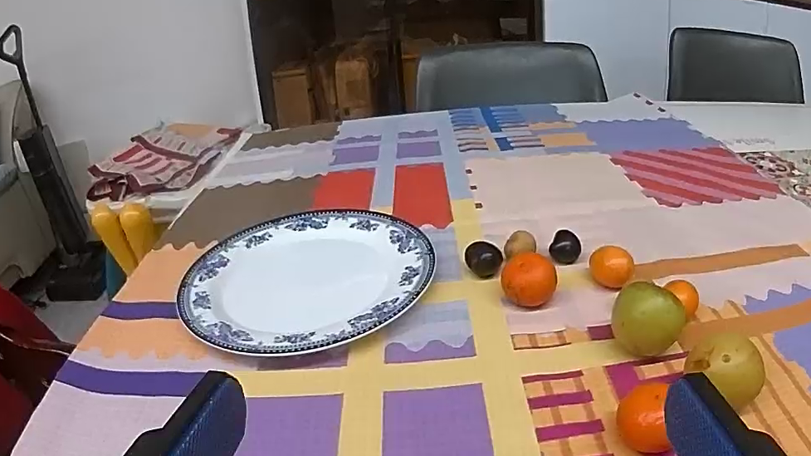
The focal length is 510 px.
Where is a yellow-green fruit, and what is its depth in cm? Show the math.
Location: (647, 313)
Opposite edges: (628, 351), (663, 288)
Size in pixels = √((663 − 628)² + (351 − 288)²) = 72 px
Physical size ≈ 4.5 cm
Distance = focal length × physical size / size in pixels = 510 × 4.5 / 72 = 31.9 cm
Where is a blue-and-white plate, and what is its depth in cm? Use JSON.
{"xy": [310, 280], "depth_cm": 41.4}
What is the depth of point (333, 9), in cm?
143.5
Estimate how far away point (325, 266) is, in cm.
43.1
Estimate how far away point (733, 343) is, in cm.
25.2
